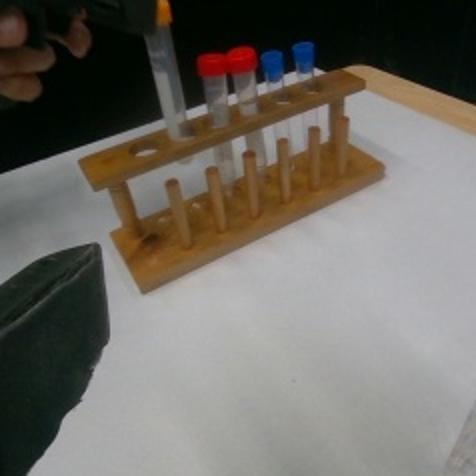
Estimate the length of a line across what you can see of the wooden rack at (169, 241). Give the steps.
True size ≈ 20.0 cm
Opposite edges: (121, 222), (349, 121)
Apparent size = √((349 - 121)² + (222 - 121)²) = 249 px
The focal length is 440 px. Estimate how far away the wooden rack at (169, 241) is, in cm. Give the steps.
Distance from the camera = focal length · true size / apparent size = 440 · 20.0 / 249 = 35.3 cm
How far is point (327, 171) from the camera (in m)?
0.40
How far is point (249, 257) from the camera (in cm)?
34.1
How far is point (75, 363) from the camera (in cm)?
7.8
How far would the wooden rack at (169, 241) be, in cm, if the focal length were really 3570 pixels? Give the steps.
Distance from the camera = focal length · true size / apparent size = 3570 · 20.0 / 249 = 286.7 cm
